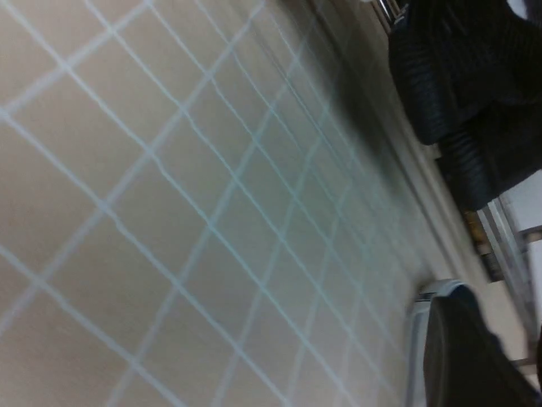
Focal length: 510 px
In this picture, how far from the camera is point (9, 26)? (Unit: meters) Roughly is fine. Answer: 0.19 meters
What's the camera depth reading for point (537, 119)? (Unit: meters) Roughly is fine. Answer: 0.45 meters
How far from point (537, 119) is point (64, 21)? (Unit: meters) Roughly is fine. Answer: 0.40 meters
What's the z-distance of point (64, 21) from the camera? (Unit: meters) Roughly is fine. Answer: 0.21 meters
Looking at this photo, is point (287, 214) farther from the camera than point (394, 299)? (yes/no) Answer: no
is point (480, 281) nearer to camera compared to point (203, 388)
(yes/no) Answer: no
